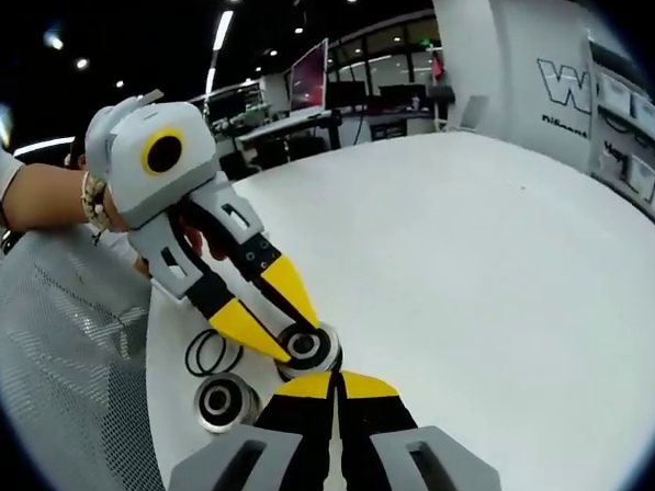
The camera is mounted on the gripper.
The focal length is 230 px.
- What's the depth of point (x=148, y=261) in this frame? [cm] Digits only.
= 11.4
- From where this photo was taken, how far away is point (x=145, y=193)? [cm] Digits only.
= 10.0
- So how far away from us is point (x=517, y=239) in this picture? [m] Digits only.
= 0.202
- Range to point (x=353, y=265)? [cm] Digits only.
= 21.3
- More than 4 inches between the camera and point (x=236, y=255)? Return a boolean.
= true
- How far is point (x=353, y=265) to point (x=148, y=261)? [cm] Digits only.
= 16.9
